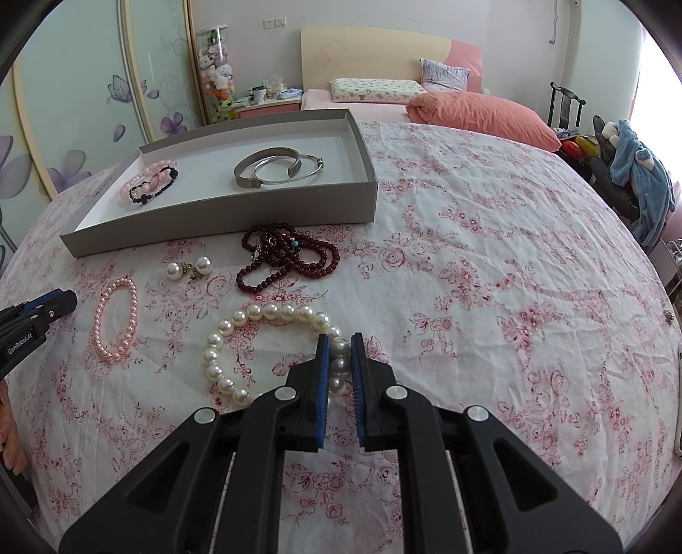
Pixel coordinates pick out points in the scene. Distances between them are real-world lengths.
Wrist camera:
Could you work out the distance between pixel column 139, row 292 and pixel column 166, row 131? Roughly 1775 mm
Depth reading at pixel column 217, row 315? Roughly 141 mm
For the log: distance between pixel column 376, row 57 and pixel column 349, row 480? Roughly 2257 mm
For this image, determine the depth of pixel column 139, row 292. Roughly 150 mm
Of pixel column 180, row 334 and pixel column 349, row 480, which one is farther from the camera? Pixel column 180, row 334
